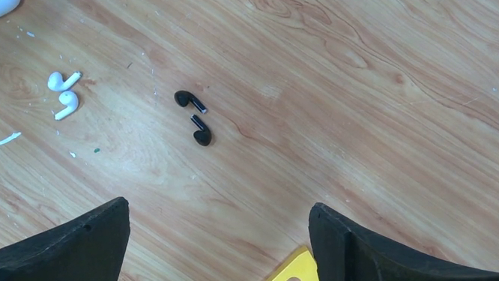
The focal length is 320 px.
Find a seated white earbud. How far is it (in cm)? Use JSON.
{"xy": [67, 98], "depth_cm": 30.7}
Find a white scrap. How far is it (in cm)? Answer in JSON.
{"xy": [15, 136], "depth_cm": 31.9}
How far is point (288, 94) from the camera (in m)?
0.298
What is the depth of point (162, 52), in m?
0.306
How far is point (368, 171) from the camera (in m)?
0.296
